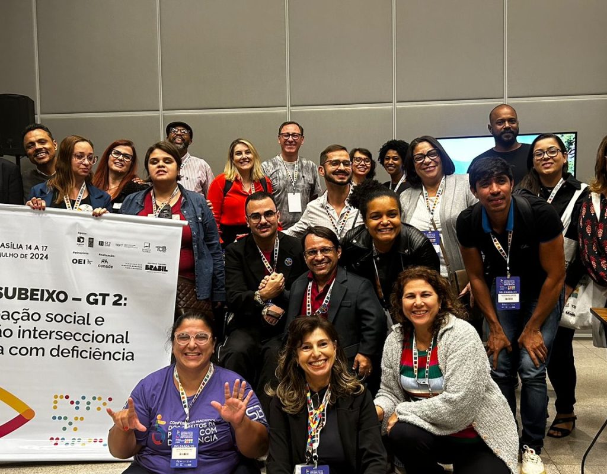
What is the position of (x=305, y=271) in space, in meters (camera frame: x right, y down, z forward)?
(0.01, 0.21, 3.39)

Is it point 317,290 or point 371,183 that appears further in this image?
point 371,183

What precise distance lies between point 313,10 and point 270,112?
1.21 meters

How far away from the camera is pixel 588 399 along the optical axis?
3.88 meters

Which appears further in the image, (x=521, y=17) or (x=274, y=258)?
(x=521, y=17)

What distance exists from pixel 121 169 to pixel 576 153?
4616mm

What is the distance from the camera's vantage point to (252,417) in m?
2.26

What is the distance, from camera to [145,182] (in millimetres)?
4203

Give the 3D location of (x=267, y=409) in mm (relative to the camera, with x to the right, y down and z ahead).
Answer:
(-181, 868, 2834)

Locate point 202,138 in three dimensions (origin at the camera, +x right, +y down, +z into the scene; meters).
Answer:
(-1.16, -1.12, 6.43)

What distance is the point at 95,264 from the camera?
119 inches

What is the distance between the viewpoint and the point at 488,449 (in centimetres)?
239

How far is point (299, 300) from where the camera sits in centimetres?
303

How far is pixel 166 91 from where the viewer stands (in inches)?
253

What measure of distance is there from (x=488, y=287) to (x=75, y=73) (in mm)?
5456

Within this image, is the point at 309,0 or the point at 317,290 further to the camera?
the point at 309,0

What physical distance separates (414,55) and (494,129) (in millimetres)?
2031

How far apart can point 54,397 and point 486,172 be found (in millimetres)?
2506

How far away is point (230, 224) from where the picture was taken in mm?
4418

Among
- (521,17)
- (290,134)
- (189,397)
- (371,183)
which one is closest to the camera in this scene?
(189,397)

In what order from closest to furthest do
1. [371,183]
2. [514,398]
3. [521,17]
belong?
[514,398]
[371,183]
[521,17]

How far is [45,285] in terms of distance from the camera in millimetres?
2979

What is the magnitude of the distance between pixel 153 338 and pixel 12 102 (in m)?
4.00
